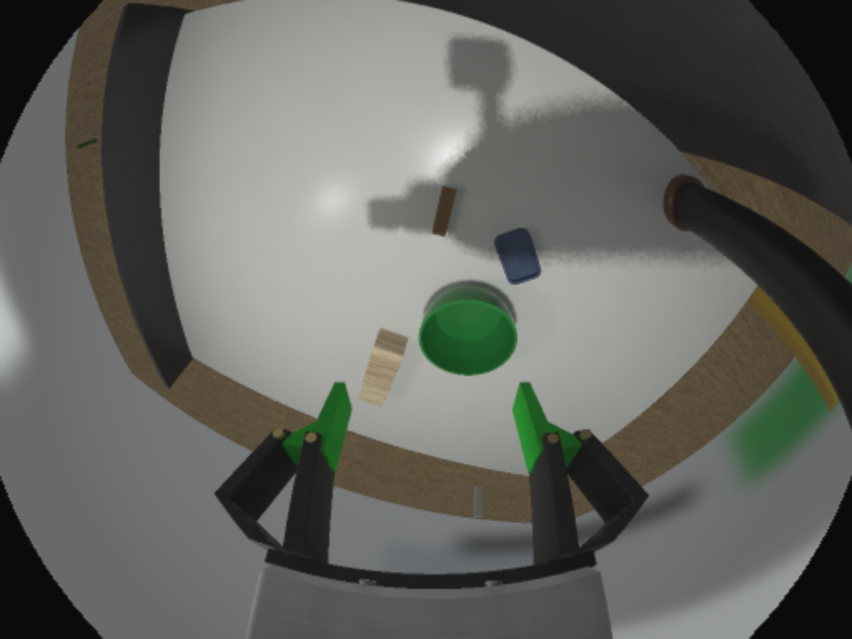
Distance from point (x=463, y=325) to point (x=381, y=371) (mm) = 167mm
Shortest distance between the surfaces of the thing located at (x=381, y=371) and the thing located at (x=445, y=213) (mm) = 203mm
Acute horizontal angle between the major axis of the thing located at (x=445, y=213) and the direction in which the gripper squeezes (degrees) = 78°
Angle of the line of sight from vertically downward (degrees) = 37°
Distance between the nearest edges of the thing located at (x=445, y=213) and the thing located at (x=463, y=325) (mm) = 77mm
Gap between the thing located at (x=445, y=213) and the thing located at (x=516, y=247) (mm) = 69mm
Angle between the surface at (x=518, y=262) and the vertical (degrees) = 90°
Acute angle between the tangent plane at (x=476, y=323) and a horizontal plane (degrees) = 0°
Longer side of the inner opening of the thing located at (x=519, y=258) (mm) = 70mm
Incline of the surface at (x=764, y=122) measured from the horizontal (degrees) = 90°
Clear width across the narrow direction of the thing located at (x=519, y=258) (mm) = 44mm
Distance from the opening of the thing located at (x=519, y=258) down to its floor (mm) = 8mm
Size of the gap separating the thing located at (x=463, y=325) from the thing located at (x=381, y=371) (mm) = 46mm
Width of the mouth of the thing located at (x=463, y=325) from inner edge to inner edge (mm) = 138mm
